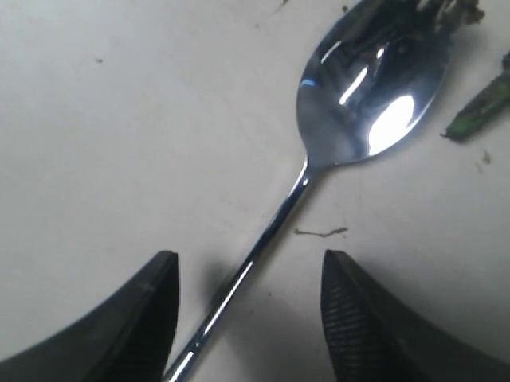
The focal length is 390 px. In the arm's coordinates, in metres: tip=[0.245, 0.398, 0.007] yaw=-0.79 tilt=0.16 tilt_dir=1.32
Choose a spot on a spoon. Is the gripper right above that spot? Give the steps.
Spoon: at (370, 104)
Where the gripper would land: (256, 255)
Error right in the picture: about 0.034 m
Error up in the picture: about 0.053 m
Picture right, in the arm's axes = (cos(yaw), sin(yaw)) = (cos(-0.79), sin(-0.79)) = (0.704, -0.710)
Picture up, in the arm's axes = (-sin(yaw), cos(yaw)) = (0.710, 0.704)
Move = error right * picture right + error up * picture up = 0.034 * (0.704, -0.710) + 0.053 * (0.710, 0.704) = (0.062, 0.013) m
New position = tip + move = (0.245, 0.398) + (0.062, 0.013) = (0.307, 0.411) m
Length of the move = sqrt(0.062^2 + 0.013^2) = 0.063 m
Lined up (within 0.02 m)? 0.063 >= 0.02, so no
